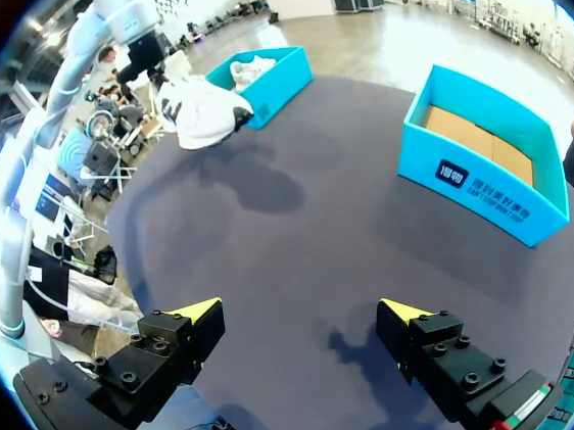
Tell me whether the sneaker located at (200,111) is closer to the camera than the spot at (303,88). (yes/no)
yes
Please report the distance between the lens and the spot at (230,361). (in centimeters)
I'd say 34.6 centimeters.
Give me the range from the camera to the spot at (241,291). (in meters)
Roughly 0.405 meters.
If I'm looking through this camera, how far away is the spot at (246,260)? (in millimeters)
Estimated at 432 millimeters.
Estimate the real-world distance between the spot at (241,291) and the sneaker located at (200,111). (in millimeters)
roughly 333 millimeters
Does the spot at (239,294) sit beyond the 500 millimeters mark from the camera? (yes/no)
no
